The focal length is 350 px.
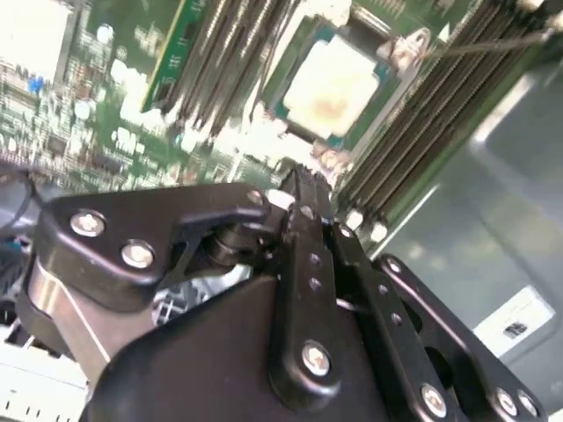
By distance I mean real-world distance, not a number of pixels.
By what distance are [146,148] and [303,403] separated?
197 mm

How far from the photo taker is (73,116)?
0.21 m

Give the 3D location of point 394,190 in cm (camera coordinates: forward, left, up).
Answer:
(23.4, -7.7, 1.3)

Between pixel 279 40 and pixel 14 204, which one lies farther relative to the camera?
pixel 14 204

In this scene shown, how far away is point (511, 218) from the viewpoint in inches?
6.55

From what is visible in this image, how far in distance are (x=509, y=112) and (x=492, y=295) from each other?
111 mm

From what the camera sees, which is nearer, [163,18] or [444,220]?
[163,18]

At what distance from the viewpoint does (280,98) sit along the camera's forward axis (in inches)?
7.85

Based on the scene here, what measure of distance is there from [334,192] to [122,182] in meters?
0.14

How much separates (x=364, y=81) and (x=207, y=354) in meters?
0.17

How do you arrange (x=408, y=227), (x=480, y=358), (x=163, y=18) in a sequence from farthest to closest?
1. (x=408, y=227)
2. (x=163, y=18)
3. (x=480, y=358)

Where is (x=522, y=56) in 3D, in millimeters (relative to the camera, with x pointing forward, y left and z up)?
(190, -134, 84)

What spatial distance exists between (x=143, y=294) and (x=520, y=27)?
0.22m

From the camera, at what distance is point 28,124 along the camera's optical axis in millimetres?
211

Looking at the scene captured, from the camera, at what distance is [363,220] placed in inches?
9.09

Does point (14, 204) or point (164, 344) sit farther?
point (14, 204)

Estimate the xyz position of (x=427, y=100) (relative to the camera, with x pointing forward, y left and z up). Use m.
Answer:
(0.203, -0.086, 0.064)

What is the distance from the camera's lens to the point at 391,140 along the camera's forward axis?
215mm

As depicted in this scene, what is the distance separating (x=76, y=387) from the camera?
0.22 meters

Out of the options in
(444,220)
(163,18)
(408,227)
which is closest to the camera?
(163,18)

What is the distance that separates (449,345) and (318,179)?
3.35 inches

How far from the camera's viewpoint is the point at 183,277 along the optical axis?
0.338 feet

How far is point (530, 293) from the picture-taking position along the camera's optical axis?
142 millimetres
